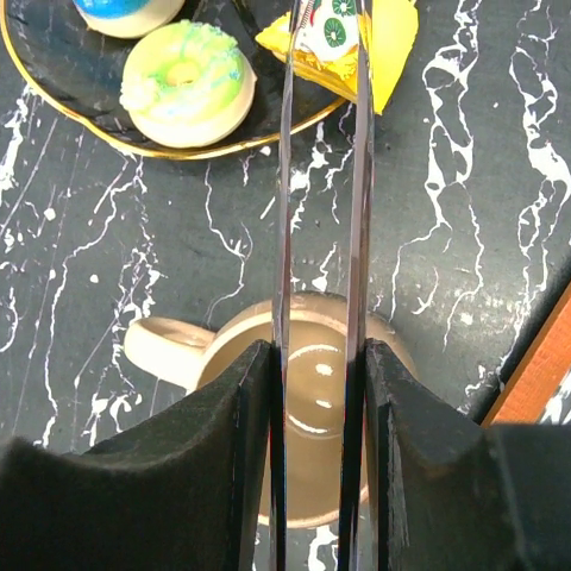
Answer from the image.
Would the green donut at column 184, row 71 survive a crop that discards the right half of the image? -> yes
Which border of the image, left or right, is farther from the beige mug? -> right
